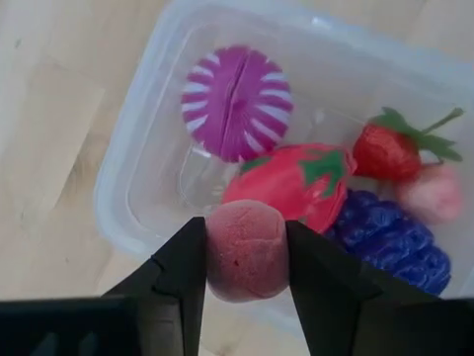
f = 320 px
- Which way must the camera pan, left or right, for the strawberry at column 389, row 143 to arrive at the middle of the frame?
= right
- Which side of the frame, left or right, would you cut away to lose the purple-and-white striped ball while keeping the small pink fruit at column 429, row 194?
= left
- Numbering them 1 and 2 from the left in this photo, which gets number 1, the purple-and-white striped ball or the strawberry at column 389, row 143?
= the purple-and-white striped ball
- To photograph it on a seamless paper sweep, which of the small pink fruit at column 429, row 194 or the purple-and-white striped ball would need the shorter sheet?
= the small pink fruit
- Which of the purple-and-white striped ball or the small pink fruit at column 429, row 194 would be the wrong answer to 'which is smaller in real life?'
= the purple-and-white striped ball
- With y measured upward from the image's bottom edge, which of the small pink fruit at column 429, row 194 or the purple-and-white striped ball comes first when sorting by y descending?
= the purple-and-white striped ball
